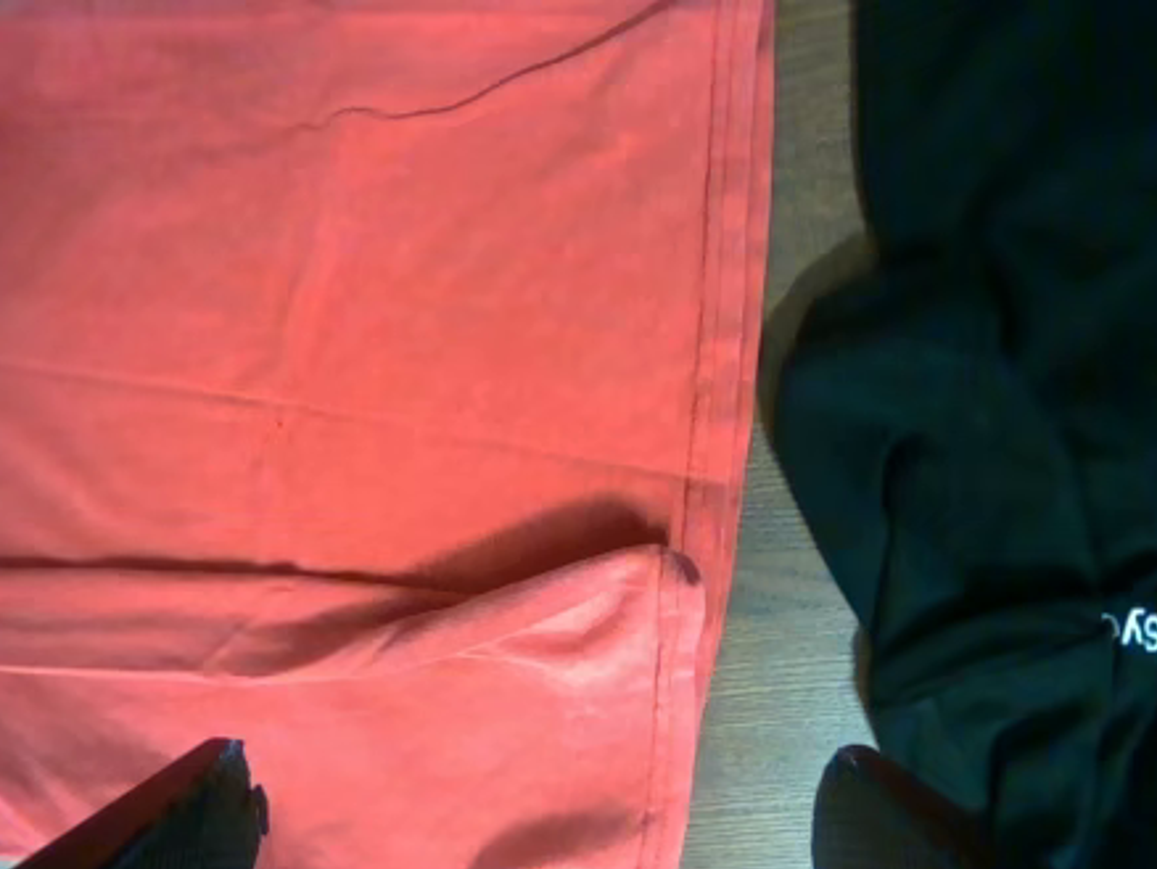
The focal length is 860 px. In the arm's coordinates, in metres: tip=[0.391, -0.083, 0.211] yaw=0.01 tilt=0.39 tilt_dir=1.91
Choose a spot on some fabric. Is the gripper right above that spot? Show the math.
Fabric: pixel (228, 302)
Spot straight below the gripper: (616, 532)
Error right in the picture ≈ -0.147 m
Error up in the picture ≈ 0.085 m
Picture right, in the arm's axes = (cos(yaw), sin(yaw)) = (cos(0.01), sin(0.01)) = (1.000, 0.010)
Picture up, in the arm's axes = (-sin(yaw), cos(yaw)) = (-0.010, 1.000)
Move = error right · picture right + error up · picture up = -0.147 · (1.000, 0.010) + 0.085 · (-0.010, 1.000) = (-0.148, 0.084) m
New position = tip + move = (0.391, -0.083) + (-0.148, 0.084) = (0.243, 0.001) m
Length of the move = √((-0.148)² + 0.084²) = 0.170 m
Lined up (within 0.02 m)? 0.170 ≥ 0.02, so no
